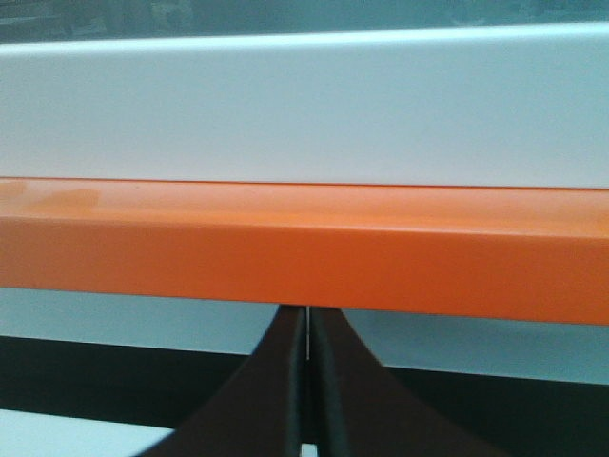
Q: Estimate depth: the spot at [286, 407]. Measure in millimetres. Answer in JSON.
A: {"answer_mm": 71}
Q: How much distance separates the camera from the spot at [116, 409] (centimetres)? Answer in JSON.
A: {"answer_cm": 19.6}
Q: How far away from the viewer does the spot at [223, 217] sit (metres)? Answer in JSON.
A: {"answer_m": 0.109}
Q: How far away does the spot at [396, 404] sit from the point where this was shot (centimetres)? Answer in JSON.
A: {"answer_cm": 7.2}
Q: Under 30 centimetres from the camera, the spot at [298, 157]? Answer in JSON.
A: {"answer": true}
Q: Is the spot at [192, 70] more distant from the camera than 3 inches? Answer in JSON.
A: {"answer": true}
